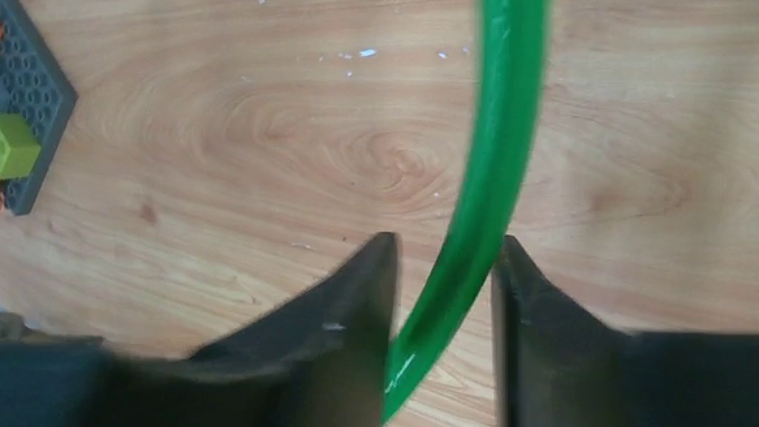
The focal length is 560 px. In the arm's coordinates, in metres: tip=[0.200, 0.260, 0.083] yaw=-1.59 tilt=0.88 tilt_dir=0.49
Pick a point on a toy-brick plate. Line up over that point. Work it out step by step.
Toy-brick plate: at (42, 94)
Where the gripper would land: (541, 204)
Error right in the image ~ -0.352 m
Error up in the image ~ 0.047 m
Image right, in the arm's axes = (cos(yaw), sin(yaw)) = (cos(-1.59), sin(-1.59)) = (-0.019, -1.000)
Image up, in the arm's axes = (-sin(yaw), cos(yaw)) = (1.000, -0.019)
Move = error right * image right + error up * image up = -0.352 * (-0.019, -1.000) + 0.047 * (1.000, -0.019) = (0.054, 0.351) m
Target = tip + move = (0.200, 0.260) + (0.054, 0.351) = (0.254, 0.611) m
Distance to move = sqrt(0.054**2 + 0.351**2) = 0.355 m
Lined up before the move (within 0.02 m)? 0.355 >= 0.02, so no
